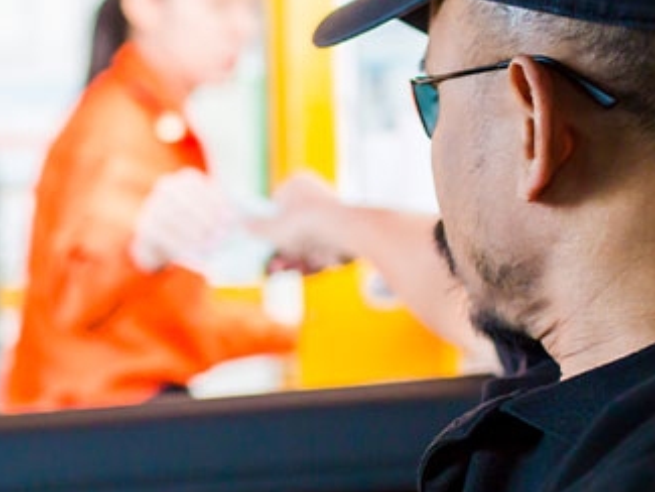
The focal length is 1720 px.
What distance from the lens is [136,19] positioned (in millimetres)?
4061

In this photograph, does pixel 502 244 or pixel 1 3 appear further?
pixel 1 3

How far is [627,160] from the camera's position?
1152 mm

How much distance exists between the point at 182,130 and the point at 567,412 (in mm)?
2866

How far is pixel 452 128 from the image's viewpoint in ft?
4.07

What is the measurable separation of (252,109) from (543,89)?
3057mm

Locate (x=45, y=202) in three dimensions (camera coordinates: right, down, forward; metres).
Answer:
(-0.62, -0.10, 3.74)

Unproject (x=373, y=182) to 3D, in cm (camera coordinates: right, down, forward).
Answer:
(11, -15, 409)

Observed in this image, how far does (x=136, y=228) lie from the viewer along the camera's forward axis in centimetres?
365

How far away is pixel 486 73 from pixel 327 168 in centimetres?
293

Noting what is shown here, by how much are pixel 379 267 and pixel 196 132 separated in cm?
124

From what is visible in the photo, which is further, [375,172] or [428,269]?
[375,172]

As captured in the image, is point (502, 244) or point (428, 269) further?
point (428, 269)

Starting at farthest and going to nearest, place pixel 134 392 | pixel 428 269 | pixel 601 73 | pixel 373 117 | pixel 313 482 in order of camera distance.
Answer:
pixel 373 117 > pixel 134 392 > pixel 428 269 > pixel 313 482 > pixel 601 73

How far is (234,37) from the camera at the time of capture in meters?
4.09

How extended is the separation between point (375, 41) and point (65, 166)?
0.75 metres

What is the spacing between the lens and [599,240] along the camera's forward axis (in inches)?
45.9

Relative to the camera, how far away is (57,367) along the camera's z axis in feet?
11.6

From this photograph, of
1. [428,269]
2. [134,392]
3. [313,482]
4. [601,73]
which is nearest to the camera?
[601,73]

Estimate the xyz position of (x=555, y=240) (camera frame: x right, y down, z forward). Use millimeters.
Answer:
(150, -3, 1181)

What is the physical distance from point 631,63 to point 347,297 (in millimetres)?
2925

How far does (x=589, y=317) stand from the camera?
1176 millimetres

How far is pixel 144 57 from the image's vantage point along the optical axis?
398cm
